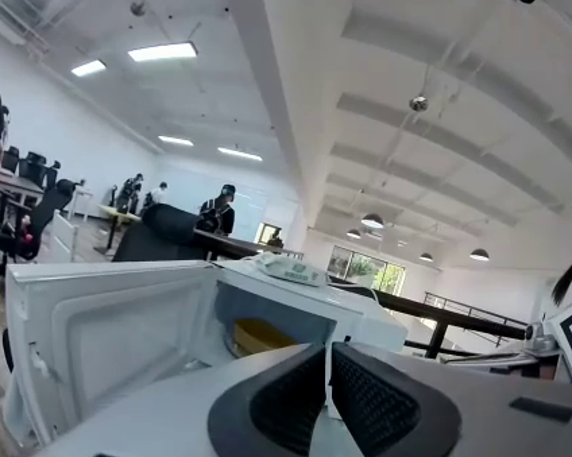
- Is the container located at x=254, y=339 set back farther from the camera than the spot at pixel x=162, y=349? Write 1 for yes and 0 for no. Don't guess: give 'not visible' if it isn't shown.
- 1
